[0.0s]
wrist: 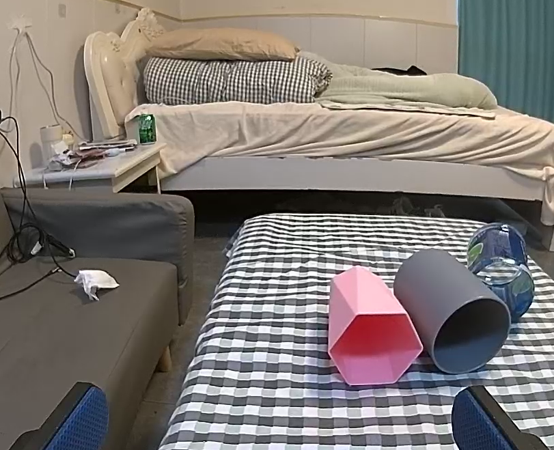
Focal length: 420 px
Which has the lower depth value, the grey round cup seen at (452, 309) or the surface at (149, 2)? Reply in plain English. Looking at the grey round cup seen at (452, 309) and the surface at (149, 2), the camera sits closer to the grey round cup seen at (452, 309).
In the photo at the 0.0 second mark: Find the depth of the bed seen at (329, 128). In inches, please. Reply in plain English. Relative to the camera, the bed seen at (329, 128) sits at a depth of 64.6 inches.
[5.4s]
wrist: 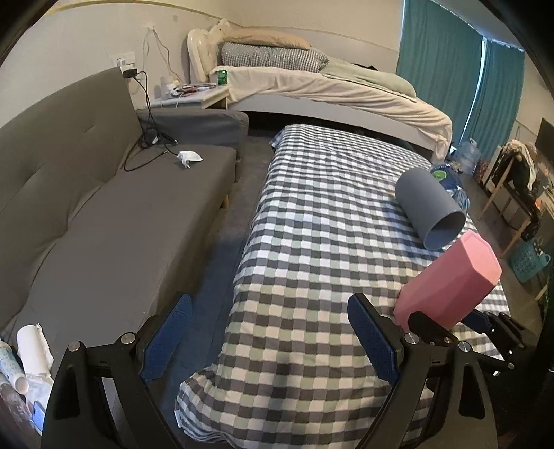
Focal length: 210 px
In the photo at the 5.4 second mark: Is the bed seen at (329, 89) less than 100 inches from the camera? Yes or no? yes
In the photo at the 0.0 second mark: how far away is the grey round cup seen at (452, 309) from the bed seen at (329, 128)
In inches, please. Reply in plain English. As the crow flies, the bed seen at (329, 128) to the grey round cup seen at (452, 309) is 56.4 inches.
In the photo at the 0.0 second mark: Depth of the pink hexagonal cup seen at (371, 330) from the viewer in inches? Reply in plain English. The distance from the camera to the pink hexagonal cup seen at (371, 330) is 10.9 inches.
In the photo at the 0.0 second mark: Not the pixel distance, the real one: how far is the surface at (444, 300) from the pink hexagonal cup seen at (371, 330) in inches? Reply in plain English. The distance from the surface at (444, 300) to the pink hexagonal cup seen at (371, 330) is 2.6 inches.
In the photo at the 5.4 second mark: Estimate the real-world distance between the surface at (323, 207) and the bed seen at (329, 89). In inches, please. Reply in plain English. distance from the surface at (323, 207) to the bed seen at (329, 89) is roughly 55.2 inches
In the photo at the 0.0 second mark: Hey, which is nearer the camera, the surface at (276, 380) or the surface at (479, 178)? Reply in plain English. When the surface at (276, 380) and the surface at (479, 178) are compared by distance to the camera, the closer is the surface at (276, 380).
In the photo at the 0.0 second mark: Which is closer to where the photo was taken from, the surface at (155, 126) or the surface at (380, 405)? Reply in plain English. Of the surface at (155, 126) and the surface at (380, 405), the one in front from the camera's view is the surface at (380, 405).
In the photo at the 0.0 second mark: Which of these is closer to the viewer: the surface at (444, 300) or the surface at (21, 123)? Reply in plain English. From the camera's viewpoint, the closer of the surface at (444, 300) and the surface at (21, 123) is the surface at (444, 300).
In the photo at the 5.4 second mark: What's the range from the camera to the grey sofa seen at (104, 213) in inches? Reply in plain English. The depth of the grey sofa seen at (104, 213) is 20.4 inches.
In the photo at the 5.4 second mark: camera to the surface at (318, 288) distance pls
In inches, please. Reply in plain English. The depth at the surface at (318, 288) is 7.1 inches.
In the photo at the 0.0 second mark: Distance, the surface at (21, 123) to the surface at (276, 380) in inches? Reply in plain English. In the real scene, the surface at (21, 123) and the surface at (276, 380) are separated by 52.3 inches, point to point.
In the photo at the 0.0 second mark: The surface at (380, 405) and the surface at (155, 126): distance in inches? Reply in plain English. A straight line from the surface at (380, 405) to the surface at (155, 126) would be 57.9 inches long.
